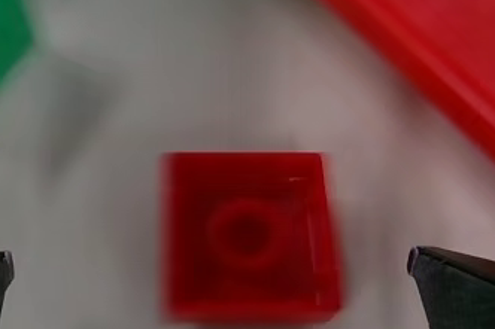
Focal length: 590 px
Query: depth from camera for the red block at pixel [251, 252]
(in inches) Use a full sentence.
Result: From the lens, the red block at pixel [251, 252] is about 4.7 inches away.
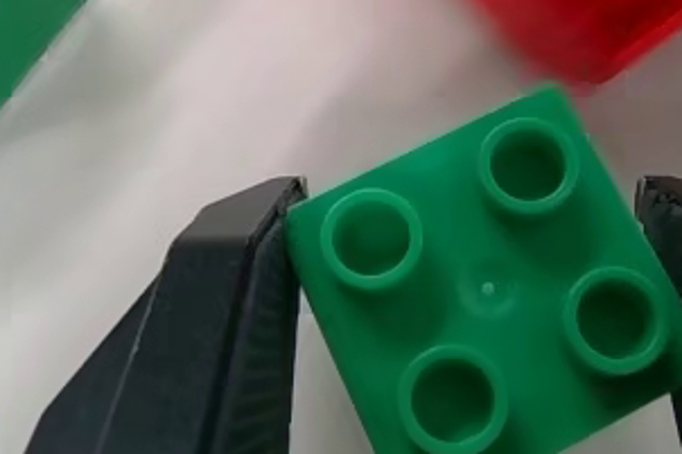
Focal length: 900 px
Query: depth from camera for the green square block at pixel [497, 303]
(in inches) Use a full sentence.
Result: From the lens, the green square block at pixel [497, 303] is about 3.4 inches away.
